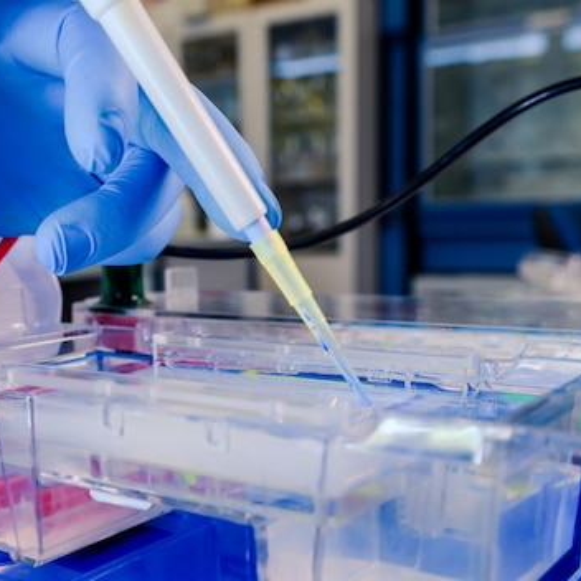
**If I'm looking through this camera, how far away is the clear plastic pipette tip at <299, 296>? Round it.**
20 centimeters.

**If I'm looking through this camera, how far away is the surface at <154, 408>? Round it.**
18 centimeters.

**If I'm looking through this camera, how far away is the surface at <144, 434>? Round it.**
18 centimeters.

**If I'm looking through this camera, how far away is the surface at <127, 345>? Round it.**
26 centimeters.

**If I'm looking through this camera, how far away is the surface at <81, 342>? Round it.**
25 centimeters.

